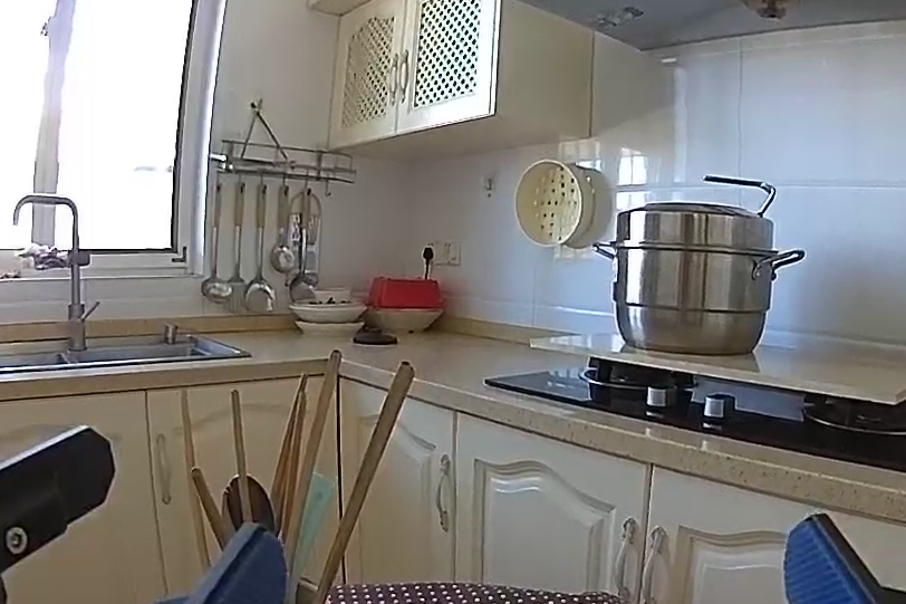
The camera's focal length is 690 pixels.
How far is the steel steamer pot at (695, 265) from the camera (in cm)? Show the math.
Actual span ≈ 29.1 cm
Edge pixels: (615, 308), (772, 247)
Span in pixels = √((772 − 615)² + (308 − 247)²) = 168 px
Distance = focal length × actual span / span in pixels = 690 × 29.1 / 168 = 119.5 cm
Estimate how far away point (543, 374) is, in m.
1.330
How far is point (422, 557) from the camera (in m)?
1.298
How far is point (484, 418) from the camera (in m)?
1.137
